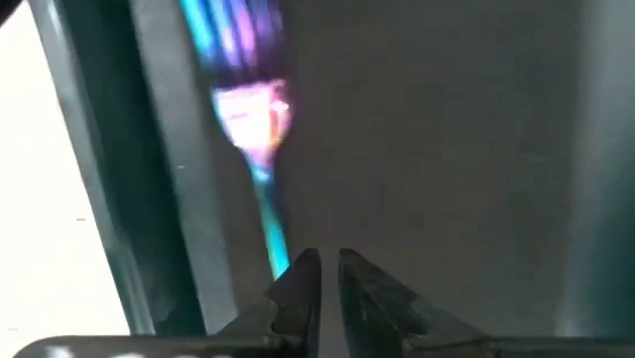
Can you tell me how I should move the hand, sideways, vertically and forward or back, to get to the teal-handled fork at (256, 129) in mm?
Answer: left: 25 mm / up: 35 mm / forward: 31 mm
